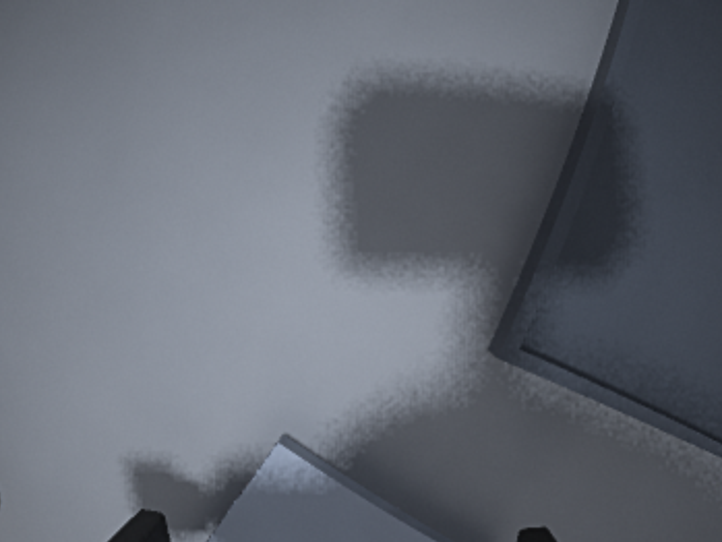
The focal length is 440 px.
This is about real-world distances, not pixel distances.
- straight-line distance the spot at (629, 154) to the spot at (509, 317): 6 cm.
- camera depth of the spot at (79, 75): 11 cm.
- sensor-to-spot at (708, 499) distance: 11 cm.
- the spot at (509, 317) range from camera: 10 cm.
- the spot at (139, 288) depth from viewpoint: 11 cm.
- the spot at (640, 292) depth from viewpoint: 10 cm.
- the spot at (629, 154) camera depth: 10 cm.
